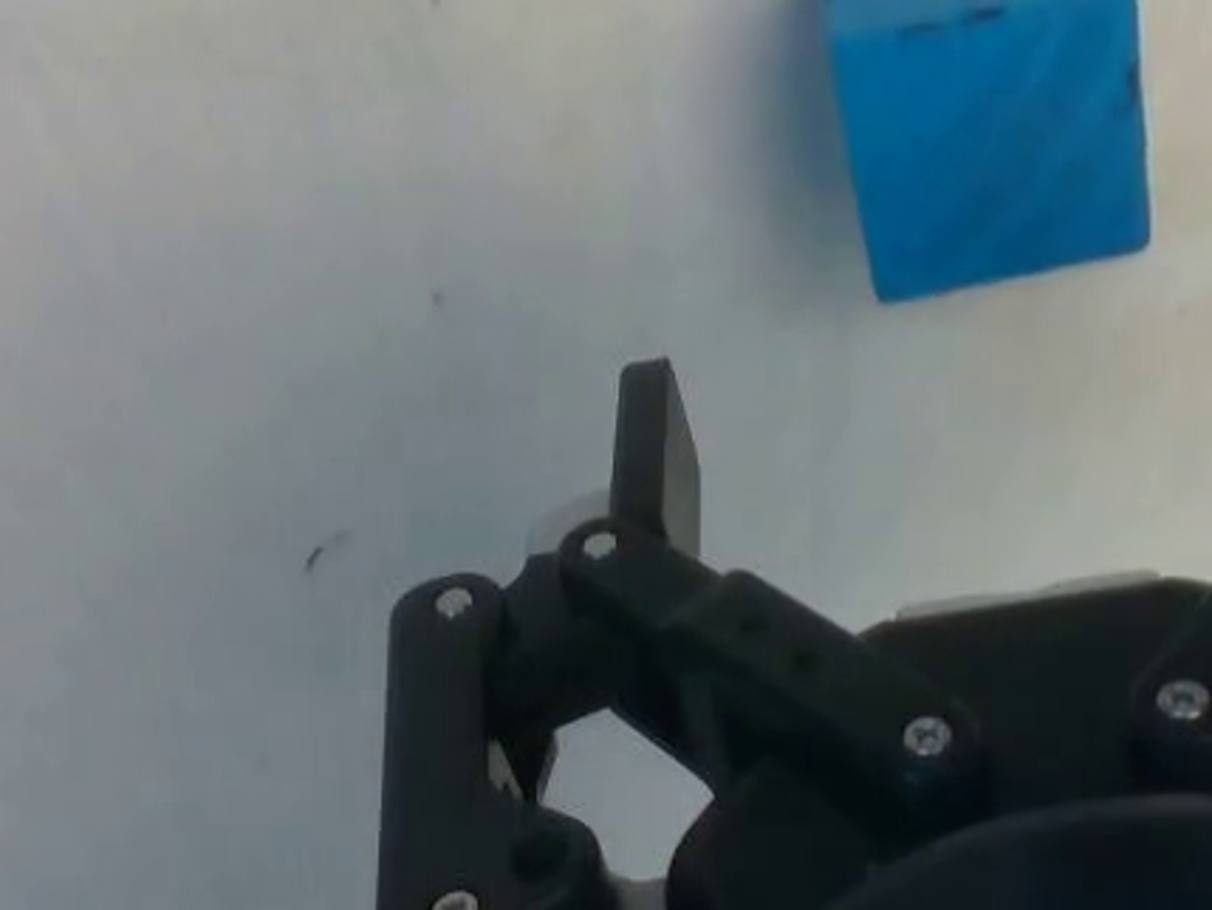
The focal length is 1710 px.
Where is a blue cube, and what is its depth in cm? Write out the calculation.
Pixel: (984, 89)
Endpoints: (841, 120), (1140, 60)
Span in the image = sqrt((1140 - 841)**2 + (120 - 60)**2) = 305 px
True span ~ 4.9 cm
Depth = focal length * true span / span in the image = 1710 * 4.9 / 305 = 27.5 cm
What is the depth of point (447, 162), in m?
0.337
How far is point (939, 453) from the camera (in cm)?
38.2
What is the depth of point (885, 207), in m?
0.292
